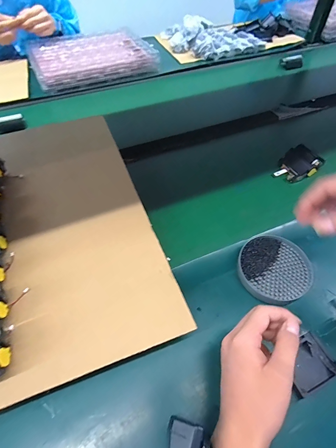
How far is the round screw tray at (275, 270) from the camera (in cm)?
44.6
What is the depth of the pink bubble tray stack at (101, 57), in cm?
90.4
